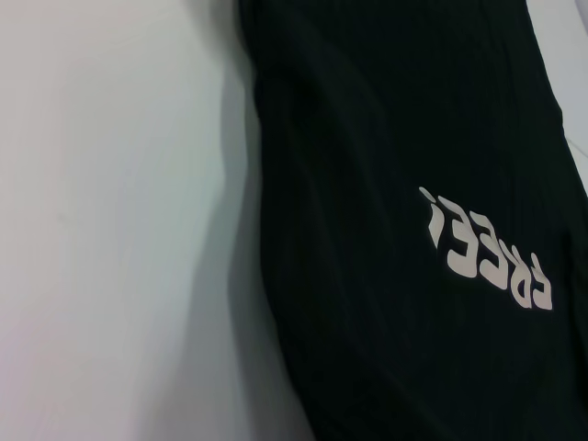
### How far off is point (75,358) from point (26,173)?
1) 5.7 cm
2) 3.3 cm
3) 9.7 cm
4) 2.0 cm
1

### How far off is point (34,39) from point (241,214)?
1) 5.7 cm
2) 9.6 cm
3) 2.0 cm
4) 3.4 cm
2

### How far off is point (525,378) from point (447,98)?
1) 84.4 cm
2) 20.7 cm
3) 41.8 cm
2

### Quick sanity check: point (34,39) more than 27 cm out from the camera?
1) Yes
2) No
2

